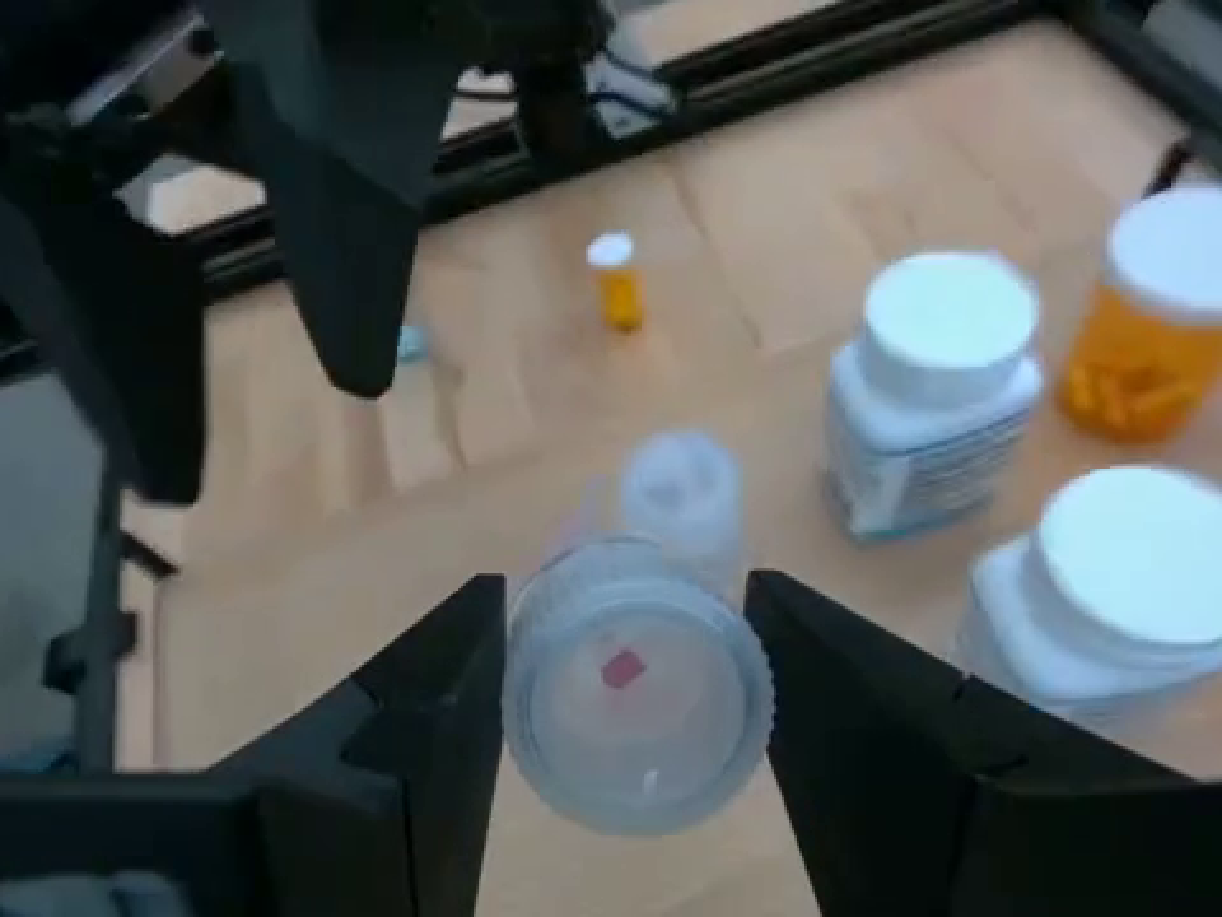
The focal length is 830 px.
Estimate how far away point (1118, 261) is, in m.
0.21
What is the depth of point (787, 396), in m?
0.29
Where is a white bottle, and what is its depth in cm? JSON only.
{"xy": [1118, 599], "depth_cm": 15.6}
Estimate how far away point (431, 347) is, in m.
0.55
